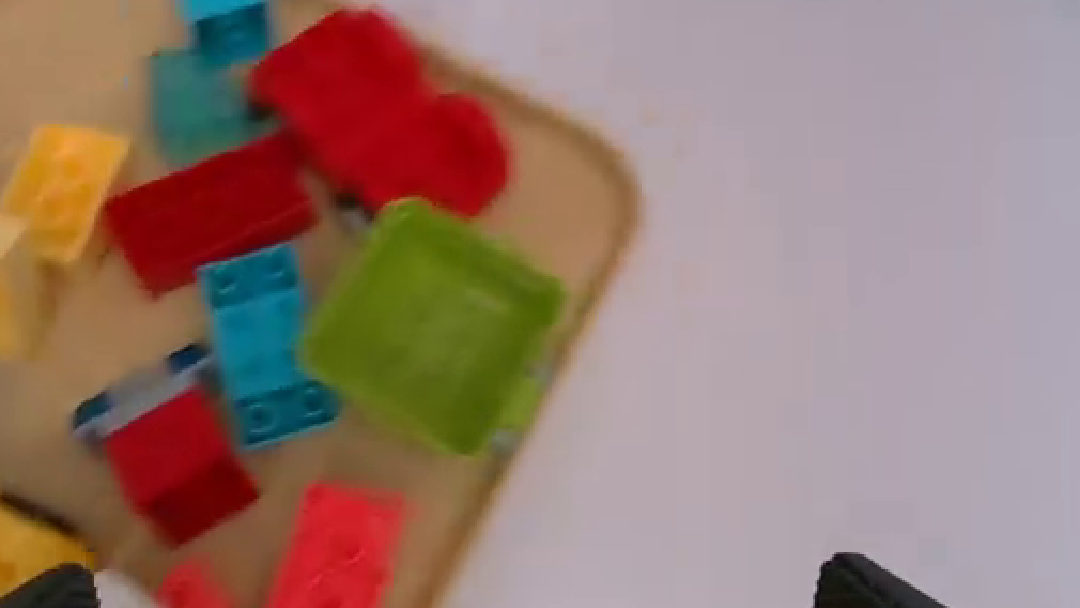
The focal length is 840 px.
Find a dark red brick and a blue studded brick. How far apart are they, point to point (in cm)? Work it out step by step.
Dark red brick: pixel (206, 210), depth ≈ 28.7 cm
Blue studded brick: pixel (261, 343), depth ≈ 27.7 cm
Difference in the image plane ≈ 5.0 cm
Depth difference = 28.7 - 27.7 = 1.0 cm
Distance = √(difference in the image plane² + depth difference²) = √(5.0² + 1.0²) = 5.1 cm
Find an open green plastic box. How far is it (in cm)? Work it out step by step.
Location: (433, 328)
Opposite edges: (390, 424), (484, 237)
Apparent size = √((484 - 390)² + (424 - 237)²) = 209 px
Physical size ≈ 6.5 cm
Depth = focal length · physical size / apparent size = 840 · 6.5 / 209 = 26.1 cm
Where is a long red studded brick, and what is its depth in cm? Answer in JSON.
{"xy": [332, 596], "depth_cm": 25.9}
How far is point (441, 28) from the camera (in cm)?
34.8
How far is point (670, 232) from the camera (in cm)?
32.6
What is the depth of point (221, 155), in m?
0.294
